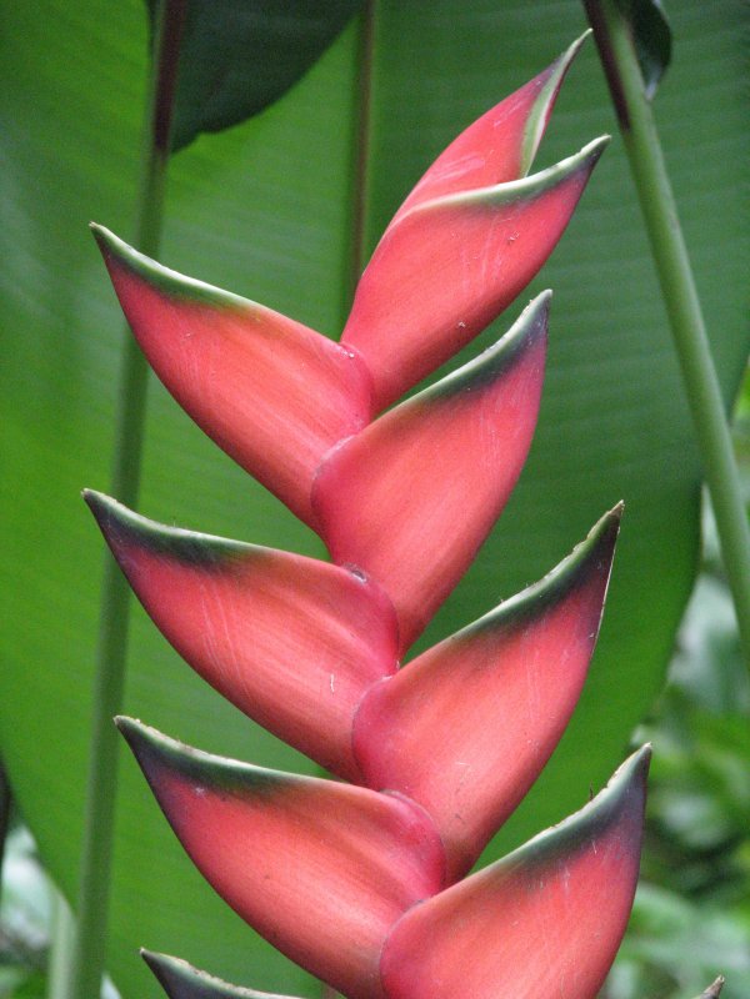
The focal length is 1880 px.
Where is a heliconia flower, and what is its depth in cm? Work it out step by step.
Location: (353, 664)
Edges: (124, 571), (563, 724)
Apparent span = √((563 − 124)² + (724 − 571)²) = 465 px
Real span ≈ 15.0 cm
Depth = focal length × real span / apparent span = 1880 × 15.0 / 465 = 60.6 cm
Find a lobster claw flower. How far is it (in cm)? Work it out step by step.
Location: (389, 314)
Edges: (190, 411), (603, 145)
Apparent span = √((603 − 190)² + (411 − 145)²) = 491 px
Real span ≈ 17.1 cm
Depth = focal length × real span / apparent span = 1880 × 17.1 / 491 = 65.5 cm
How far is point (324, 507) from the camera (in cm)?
63.7
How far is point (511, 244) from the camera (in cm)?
65.4
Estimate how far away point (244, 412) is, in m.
0.640
